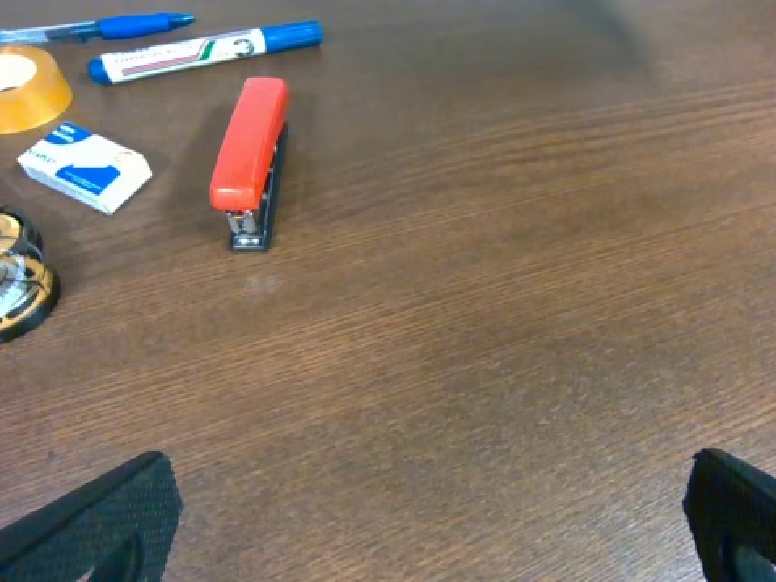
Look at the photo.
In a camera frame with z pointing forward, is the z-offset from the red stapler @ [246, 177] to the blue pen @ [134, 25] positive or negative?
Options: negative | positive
positive
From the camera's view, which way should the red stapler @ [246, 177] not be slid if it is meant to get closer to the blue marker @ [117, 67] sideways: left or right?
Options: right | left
right
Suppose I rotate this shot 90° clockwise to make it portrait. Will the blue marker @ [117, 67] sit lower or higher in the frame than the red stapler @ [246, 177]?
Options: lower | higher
higher
